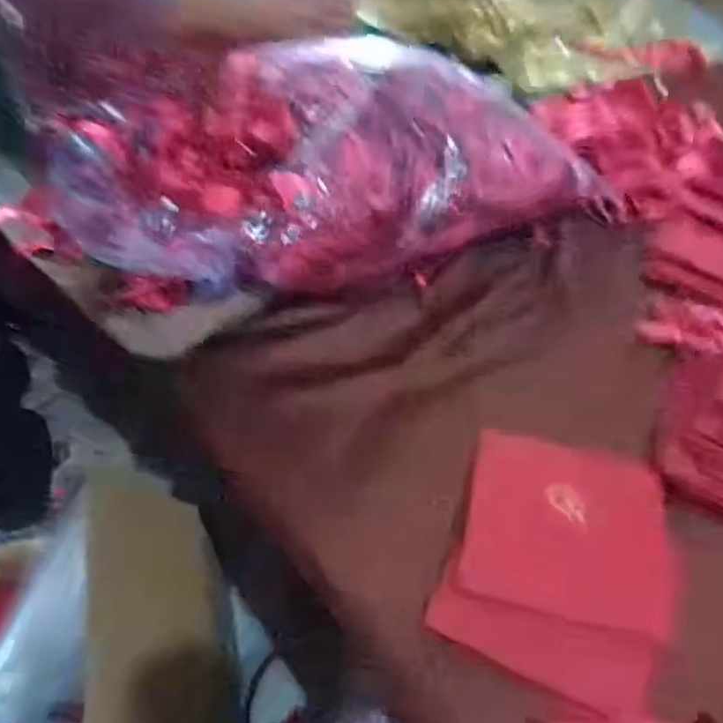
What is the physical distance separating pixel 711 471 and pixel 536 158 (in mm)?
340

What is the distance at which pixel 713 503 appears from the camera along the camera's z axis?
48.7cm

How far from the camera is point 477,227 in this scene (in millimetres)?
647

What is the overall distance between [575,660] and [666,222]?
483 millimetres

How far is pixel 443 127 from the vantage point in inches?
25.04

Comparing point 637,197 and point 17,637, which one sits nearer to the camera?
point 17,637

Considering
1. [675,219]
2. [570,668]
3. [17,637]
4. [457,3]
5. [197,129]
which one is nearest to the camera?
[570,668]

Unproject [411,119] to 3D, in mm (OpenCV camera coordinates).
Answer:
(48, -232, 631)

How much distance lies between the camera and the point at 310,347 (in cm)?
61.8

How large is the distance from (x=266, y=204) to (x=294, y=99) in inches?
4.88

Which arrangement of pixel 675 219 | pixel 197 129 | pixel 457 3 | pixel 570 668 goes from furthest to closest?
pixel 457 3 > pixel 675 219 > pixel 197 129 > pixel 570 668

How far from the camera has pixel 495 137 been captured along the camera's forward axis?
0.646m

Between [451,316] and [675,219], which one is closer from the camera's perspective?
[451,316]

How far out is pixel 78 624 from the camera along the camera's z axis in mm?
580

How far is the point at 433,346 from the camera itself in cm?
63.0

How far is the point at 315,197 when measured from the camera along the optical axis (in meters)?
0.577

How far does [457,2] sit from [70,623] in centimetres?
97.7

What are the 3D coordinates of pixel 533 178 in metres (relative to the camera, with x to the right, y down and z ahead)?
(0.171, -0.181, 0.651)

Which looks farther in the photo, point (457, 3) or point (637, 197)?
point (457, 3)

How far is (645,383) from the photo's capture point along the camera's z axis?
570mm

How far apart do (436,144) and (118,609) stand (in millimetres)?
581

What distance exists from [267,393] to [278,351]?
4.1 centimetres

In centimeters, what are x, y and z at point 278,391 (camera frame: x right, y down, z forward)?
(-7.7, 2.7, 60.1)
